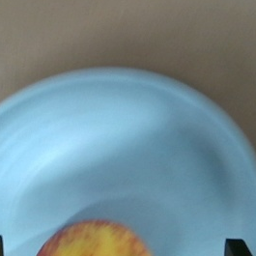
Need depth of the plate at pixel (96, 144) from the camera. In mm, please. Leave out the unit.
Answer:
233
Let me know the depth of point (218, 149). In mm, please. Leave out the unit.
Answer:
232
i need the depth for point (202, 249)
In mm, please. Leave out the unit.
Answer:
247
Where along the depth axis is point (18, 120), counting from the camera? In mm, please. Leave out the unit.
Answer:
217
What's the z-distance of point (174, 162) from the camera? In mm, please. Leave out the unit.
Answer:
239
What's the camera's distance to point (139, 48)? In mm, please. Leave out the unit.
Answer:
236
